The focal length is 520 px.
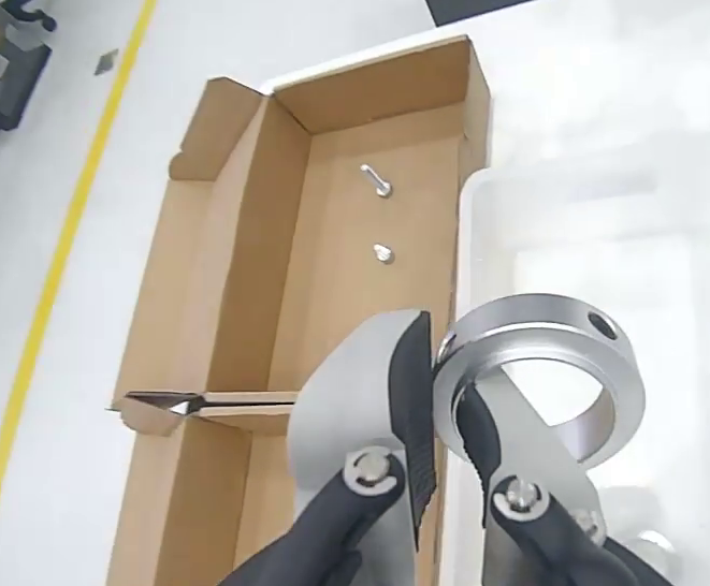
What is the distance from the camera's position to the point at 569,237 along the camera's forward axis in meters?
0.404

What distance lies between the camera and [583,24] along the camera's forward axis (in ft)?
1.605

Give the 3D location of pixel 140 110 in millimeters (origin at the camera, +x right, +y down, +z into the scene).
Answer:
(-825, -704, 2245)

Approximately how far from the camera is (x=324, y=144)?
1.930ft

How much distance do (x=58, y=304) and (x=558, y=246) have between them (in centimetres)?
199.0

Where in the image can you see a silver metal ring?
(534, 374)

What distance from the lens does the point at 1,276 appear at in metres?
2.237

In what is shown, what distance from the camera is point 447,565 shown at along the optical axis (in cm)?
26.1

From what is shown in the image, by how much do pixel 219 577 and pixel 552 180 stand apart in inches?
16.33

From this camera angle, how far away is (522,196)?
0.376m

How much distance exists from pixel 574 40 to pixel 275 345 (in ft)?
1.339

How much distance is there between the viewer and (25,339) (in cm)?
200.1

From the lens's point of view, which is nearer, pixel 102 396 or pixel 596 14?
pixel 596 14

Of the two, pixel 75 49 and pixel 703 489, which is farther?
pixel 75 49

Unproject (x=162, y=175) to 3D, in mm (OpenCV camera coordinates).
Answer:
(-669, -407, 2005)

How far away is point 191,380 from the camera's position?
0.494 meters

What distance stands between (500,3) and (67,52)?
7.736 feet

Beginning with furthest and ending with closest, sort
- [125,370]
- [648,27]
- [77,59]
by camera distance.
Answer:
1. [77,59]
2. [125,370]
3. [648,27]
